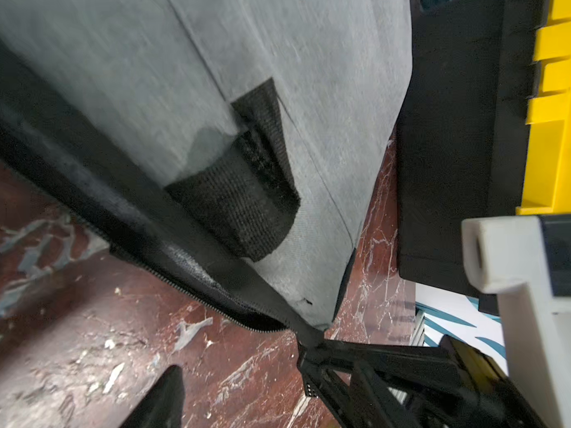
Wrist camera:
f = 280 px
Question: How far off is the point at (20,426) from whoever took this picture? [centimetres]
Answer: 8.9 cm.

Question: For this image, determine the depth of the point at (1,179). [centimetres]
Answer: 8.2 cm.

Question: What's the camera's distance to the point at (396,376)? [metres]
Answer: 0.151 m.

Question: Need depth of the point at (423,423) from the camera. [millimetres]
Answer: 144 mm.

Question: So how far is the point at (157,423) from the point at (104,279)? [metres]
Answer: 0.061 m.

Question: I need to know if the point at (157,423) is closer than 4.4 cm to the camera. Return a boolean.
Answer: False

